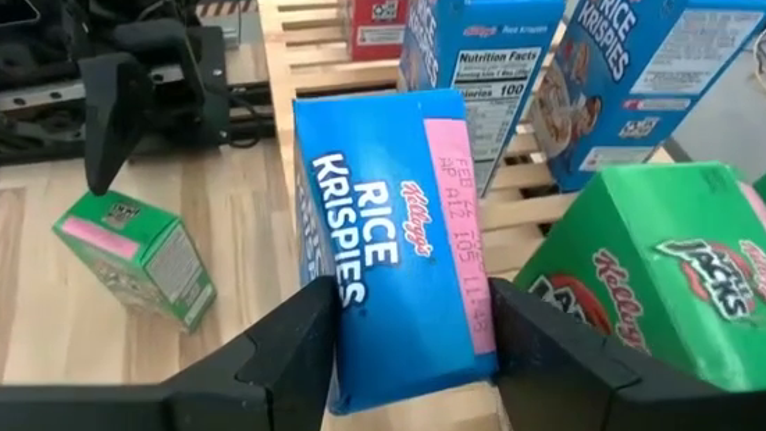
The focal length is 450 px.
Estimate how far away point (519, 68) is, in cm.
19.0
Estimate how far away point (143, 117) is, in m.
0.291
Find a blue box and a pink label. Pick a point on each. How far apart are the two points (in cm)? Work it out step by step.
Blue box: pixel (666, 21), depth: about 18.4 cm
Pink label: pixel (448, 129), depth: about 10.9 cm
Difference in the image plane: about 12.1 cm
Depth difference = 18.4 - 10.9 = 7.5 cm
Total distance = sqrt(difference in the image plane^2 + depth difference^2) = sqrt(12.1^2 + 7.5^2) = 14.2 cm
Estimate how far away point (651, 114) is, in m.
0.220
